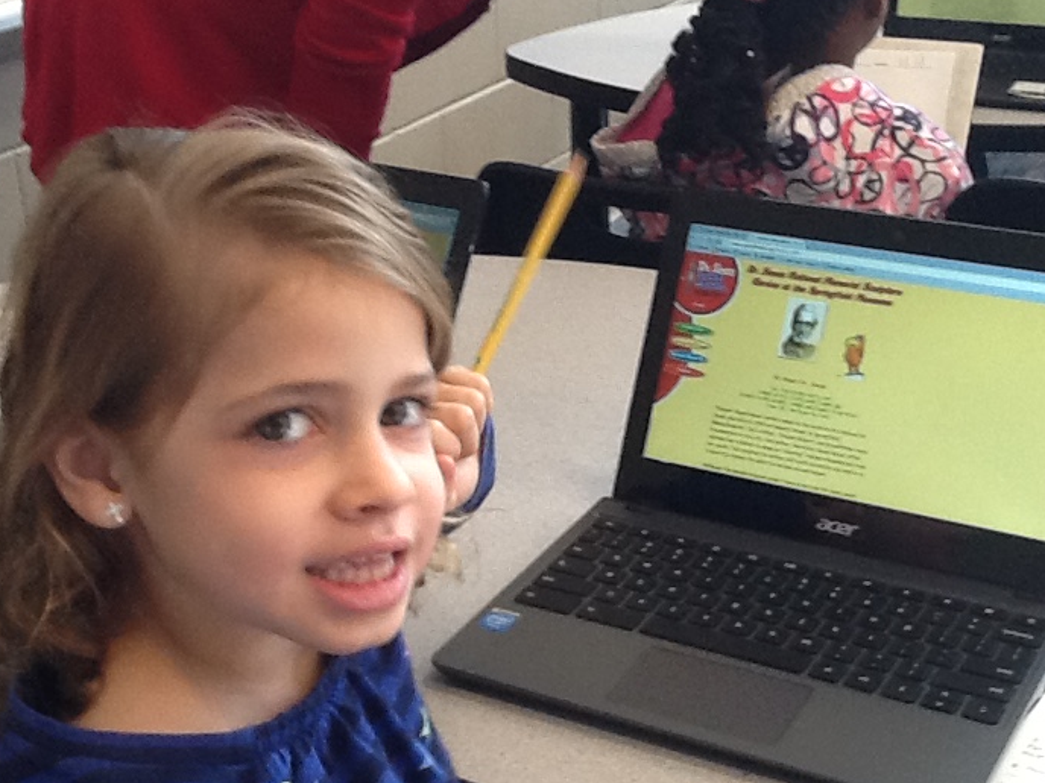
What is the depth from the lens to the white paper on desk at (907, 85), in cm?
227.3
